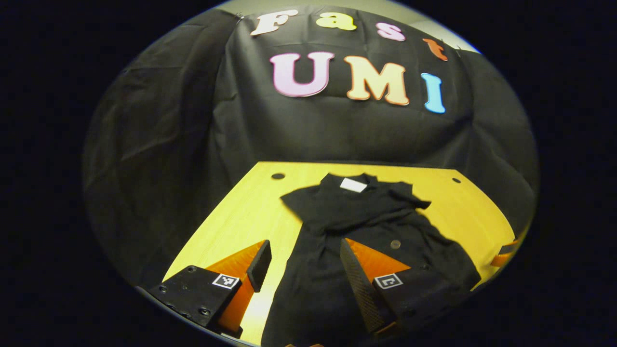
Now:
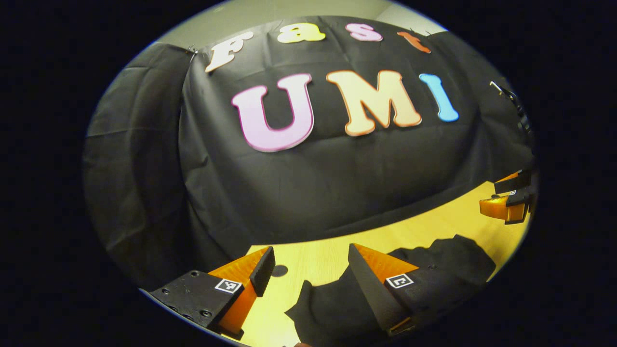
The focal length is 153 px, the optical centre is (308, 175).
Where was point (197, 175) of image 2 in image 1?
[224, 106]
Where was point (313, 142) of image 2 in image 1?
[323, 96]
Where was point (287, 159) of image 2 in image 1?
[301, 103]
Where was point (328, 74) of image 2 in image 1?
[347, 56]
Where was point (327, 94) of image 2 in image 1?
[341, 69]
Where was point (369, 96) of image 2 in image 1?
[372, 77]
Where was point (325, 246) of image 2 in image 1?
[314, 167]
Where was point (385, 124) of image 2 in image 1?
[378, 97]
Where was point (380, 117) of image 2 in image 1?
[375, 92]
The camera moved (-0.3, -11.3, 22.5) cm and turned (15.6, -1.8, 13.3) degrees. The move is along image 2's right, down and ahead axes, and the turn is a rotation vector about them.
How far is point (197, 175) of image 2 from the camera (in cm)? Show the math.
Match in image 1: (224, 106)
Lens distortion: too large to triangulate
Depth ~ 53.8 cm
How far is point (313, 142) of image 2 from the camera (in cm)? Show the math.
Match in image 1: (323, 96)
Lens distortion: too large to triangulate
Depth ~ 45.1 cm
